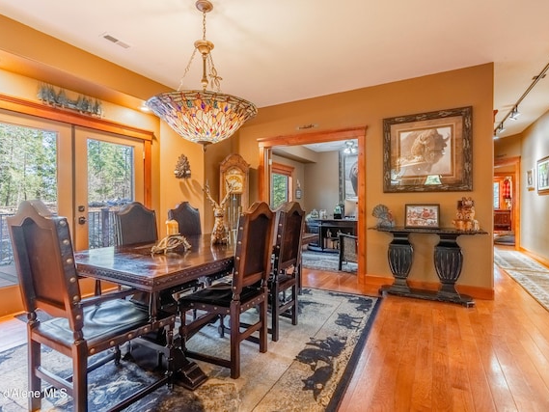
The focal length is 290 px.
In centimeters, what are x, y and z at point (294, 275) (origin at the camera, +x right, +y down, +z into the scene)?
(19, 66, 279)

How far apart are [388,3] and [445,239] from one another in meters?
2.55

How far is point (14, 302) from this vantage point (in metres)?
3.08

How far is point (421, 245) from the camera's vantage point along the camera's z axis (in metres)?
3.79

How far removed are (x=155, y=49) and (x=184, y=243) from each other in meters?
2.22

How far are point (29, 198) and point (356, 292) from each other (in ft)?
12.9

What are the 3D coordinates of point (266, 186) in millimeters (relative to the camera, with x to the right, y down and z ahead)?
(-130, -327, 5009)

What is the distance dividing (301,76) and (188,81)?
1520mm

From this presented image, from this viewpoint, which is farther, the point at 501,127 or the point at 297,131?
the point at 501,127

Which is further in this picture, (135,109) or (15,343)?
(135,109)

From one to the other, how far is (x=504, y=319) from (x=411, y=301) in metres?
0.85

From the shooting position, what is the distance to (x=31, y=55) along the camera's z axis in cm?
274

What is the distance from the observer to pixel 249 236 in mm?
1962

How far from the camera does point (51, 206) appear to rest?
339 centimetres

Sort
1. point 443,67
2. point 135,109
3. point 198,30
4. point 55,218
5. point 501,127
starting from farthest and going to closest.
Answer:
point 501,127 → point 135,109 → point 443,67 → point 198,30 → point 55,218

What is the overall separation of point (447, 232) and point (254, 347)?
2.49 m

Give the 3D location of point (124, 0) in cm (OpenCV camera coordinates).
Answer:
(-121, -166, 239)

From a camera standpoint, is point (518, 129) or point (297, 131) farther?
point (518, 129)

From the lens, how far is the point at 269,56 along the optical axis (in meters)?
3.32

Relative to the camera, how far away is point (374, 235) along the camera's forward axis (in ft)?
13.4

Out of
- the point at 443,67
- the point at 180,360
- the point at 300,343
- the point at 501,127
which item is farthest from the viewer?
the point at 501,127

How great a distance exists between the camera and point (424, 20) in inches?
104

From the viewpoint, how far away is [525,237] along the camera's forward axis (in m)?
6.51
